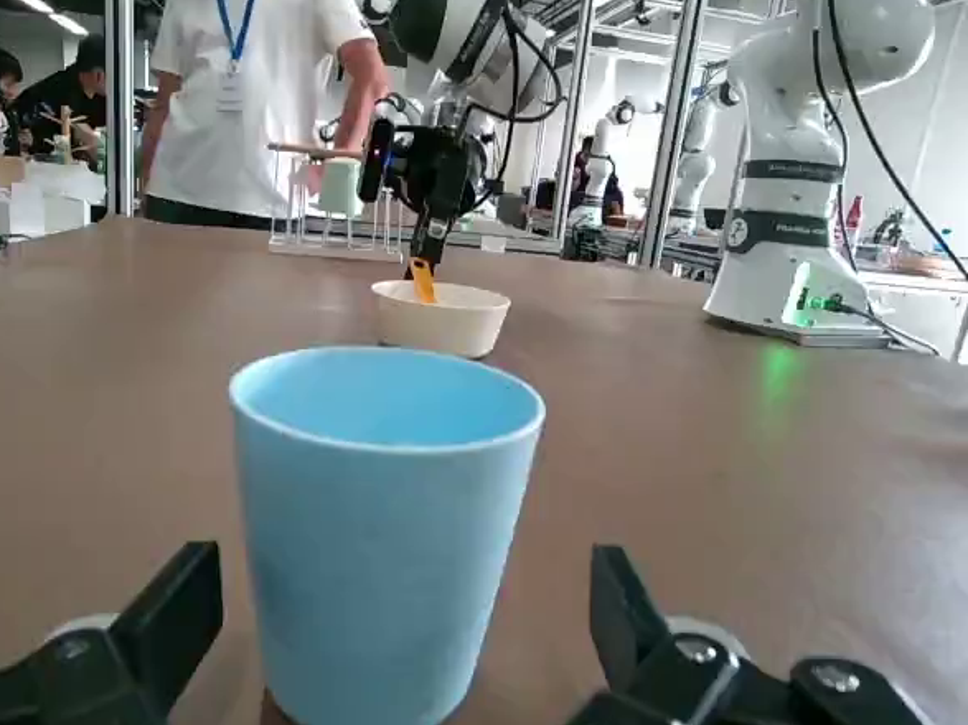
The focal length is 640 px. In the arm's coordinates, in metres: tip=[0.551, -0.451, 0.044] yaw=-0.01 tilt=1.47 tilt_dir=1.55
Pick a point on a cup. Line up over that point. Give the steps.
Cup: at (383, 536)
Going straight down, the gripper lands at: (395, 717)
Error right in the picture ≈ -0.005 m
Error up in the picture ≈ -0.022 m (measured in the arm's xy plane; from this camera angle, the point appears above the landing spot)
Picture right, in the arm's axes = (cos(yaw), sin(yaw)) = (cos(-0.01), sin(-0.01)) = (1.000, -0.010)
Picture up, in the arm's axes = (-sin(yaw), cos(yaw)) = (0.010, 1.000)
Move = error right * picture right + error up * picture up = -0.005 * (1.000, -0.010) + (-0.022) * (0.010, 1.000) = (-0.005, -0.022) m
Target = tip + move = (0.551, -0.451) + (-0.005, -0.022) = (0.546, -0.473) m
Distance to move = sqrt((-0.005)^2 + (-0.022)^2) = 0.023 m
Lined up already (within 0.02 m)? 0.023 >= 0.02, so no
